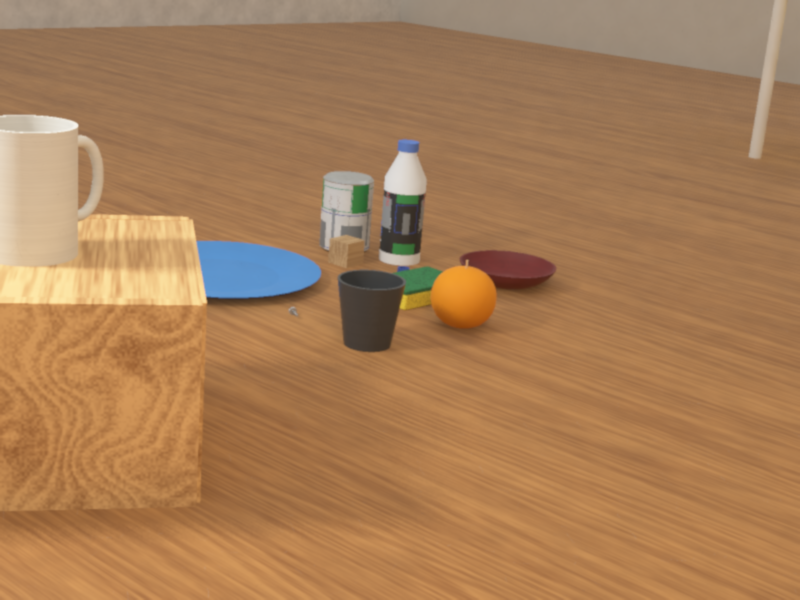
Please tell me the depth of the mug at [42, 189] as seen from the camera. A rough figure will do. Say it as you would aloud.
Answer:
three feet
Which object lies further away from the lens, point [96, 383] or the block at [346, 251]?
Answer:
the block at [346, 251]
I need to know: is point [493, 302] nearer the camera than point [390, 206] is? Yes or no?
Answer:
yes
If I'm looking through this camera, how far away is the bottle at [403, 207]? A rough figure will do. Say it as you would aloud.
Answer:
six feet
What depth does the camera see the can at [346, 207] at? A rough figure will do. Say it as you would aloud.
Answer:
six feet
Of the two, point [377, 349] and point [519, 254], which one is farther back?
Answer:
point [519, 254]
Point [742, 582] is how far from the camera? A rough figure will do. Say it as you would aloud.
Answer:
three feet
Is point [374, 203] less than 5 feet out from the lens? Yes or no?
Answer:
no
